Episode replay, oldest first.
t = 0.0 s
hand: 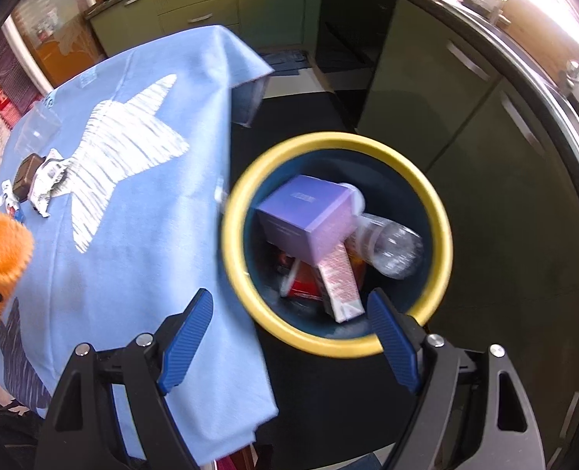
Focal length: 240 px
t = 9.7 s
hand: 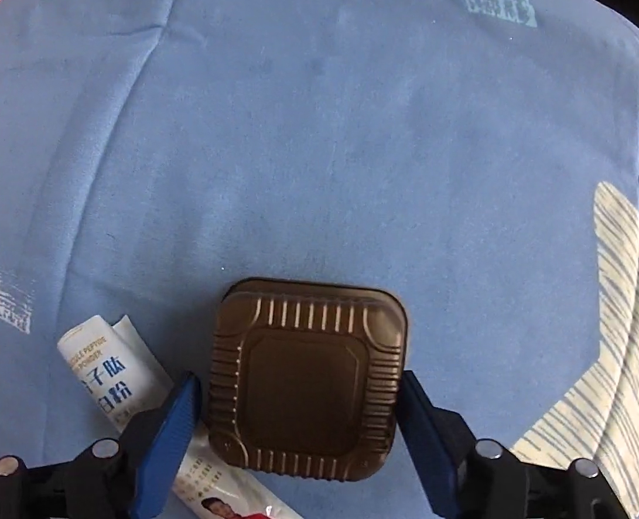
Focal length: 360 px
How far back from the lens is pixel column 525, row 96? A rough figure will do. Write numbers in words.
thirteen centimetres

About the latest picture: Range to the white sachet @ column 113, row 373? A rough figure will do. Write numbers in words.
ten centimetres

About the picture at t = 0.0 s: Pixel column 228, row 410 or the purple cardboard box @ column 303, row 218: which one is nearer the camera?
pixel column 228, row 410

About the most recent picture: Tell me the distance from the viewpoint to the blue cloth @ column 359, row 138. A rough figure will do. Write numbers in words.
fourteen centimetres

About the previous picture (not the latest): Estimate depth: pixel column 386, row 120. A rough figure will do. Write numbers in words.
seventy-one centimetres

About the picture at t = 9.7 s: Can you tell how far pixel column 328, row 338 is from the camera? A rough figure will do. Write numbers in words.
ten centimetres

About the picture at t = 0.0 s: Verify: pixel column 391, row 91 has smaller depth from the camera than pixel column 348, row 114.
yep

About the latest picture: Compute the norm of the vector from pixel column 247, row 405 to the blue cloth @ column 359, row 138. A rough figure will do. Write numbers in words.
ten centimetres

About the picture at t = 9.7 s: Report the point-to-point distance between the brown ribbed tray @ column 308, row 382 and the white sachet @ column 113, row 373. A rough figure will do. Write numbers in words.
six centimetres

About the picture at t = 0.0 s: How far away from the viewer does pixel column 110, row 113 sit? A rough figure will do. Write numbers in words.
twenty-one centimetres

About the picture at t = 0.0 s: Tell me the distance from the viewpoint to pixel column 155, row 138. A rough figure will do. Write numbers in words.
nineteen centimetres

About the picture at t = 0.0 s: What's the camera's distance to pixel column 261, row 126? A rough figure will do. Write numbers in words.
one hundred six centimetres

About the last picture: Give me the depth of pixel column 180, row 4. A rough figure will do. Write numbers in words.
fourteen centimetres

